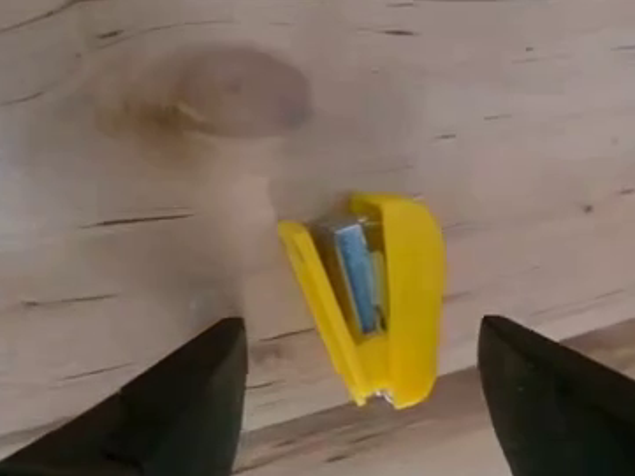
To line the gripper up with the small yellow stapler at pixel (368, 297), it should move 0.001 m to the left and 0.009 m up.
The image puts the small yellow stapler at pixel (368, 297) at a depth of 0.105 m.
